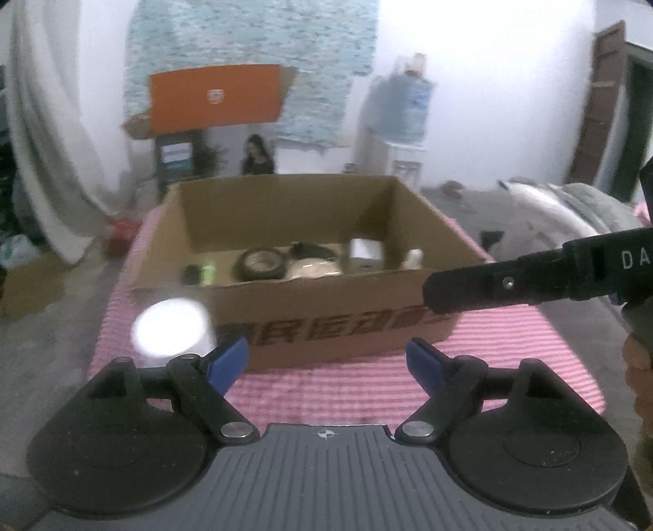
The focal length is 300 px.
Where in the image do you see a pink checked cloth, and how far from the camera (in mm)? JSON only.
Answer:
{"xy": [367, 388], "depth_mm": 273}

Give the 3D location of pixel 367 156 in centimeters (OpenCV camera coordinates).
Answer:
(23.9, -68.5, 175.8)

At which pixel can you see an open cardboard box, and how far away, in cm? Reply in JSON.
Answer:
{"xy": [339, 323], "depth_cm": 25.7}

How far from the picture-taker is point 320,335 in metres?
0.260

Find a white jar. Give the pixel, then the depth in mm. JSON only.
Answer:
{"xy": [170, 326], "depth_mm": 177}

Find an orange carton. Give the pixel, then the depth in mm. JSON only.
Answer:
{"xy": [216, 97], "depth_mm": 809}

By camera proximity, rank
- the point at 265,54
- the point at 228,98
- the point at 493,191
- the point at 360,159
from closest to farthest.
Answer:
the point at 228,98 < the point at 265,54 < the point at 360,159 < the point at 493,191

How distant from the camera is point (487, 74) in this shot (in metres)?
1.543

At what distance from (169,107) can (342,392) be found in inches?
36.90

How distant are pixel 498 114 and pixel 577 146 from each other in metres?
1.222

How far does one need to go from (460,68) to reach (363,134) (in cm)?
80.9

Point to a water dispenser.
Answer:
(402,121)

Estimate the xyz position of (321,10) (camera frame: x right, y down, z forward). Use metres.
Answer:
(-0.033, -1.357, 1.178)

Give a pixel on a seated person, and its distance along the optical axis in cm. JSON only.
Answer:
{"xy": [257, 157], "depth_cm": 100.2}

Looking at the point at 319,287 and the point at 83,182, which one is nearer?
the point at 319,287

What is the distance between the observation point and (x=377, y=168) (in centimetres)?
168.1

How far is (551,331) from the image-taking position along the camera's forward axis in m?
0.342

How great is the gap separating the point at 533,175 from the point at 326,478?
287.2 cm

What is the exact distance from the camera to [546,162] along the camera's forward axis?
6.797ft

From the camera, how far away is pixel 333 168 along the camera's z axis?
177.3 centimetres

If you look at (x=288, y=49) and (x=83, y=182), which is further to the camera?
(x=288, y=49)

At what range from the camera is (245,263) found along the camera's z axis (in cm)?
37.7

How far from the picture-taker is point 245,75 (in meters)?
0.794
